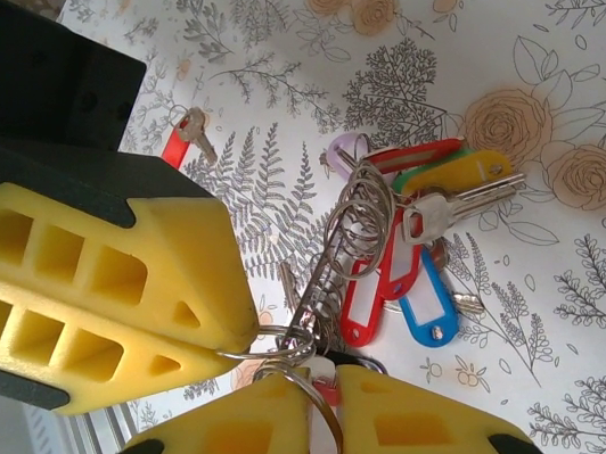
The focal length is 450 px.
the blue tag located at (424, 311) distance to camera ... 203 millimetres
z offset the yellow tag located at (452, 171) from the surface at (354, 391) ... 110 millimetres
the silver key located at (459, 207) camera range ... 186 millimetres
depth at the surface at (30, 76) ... 115 millimetres
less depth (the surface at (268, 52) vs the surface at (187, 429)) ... The surface at (187, 429)
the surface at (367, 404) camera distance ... 73 millimetres
